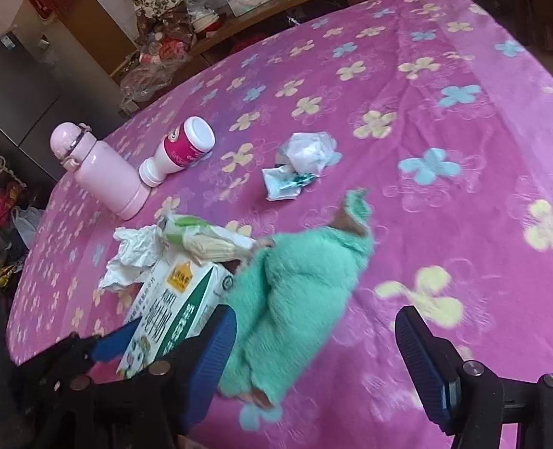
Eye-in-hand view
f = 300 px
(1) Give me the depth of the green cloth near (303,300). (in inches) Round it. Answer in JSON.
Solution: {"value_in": 5}
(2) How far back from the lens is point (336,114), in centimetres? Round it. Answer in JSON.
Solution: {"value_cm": 27}
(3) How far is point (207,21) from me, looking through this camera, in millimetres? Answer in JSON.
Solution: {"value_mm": 1165}
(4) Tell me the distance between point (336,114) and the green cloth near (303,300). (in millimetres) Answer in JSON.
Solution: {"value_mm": 202}
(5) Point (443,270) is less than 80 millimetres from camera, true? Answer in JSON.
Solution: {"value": false}
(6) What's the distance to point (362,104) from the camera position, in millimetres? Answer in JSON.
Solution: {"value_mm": 260}
